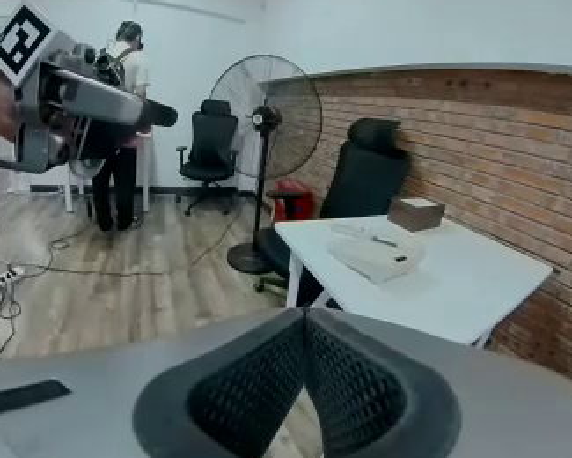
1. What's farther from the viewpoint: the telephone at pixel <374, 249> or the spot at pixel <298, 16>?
the spot at pixel <298, 16>
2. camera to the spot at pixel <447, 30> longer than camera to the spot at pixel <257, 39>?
no
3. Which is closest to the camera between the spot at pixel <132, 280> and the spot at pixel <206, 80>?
the spot at pixel <132, 280>
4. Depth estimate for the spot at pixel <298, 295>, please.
0.85 m
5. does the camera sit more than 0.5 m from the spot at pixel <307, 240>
yes
